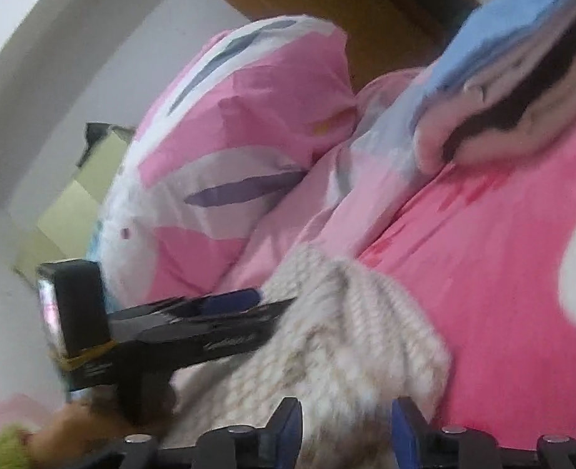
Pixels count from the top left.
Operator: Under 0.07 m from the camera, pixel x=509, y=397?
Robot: no
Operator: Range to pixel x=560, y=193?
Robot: 0.23 m
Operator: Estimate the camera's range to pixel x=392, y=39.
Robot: 2.43 m
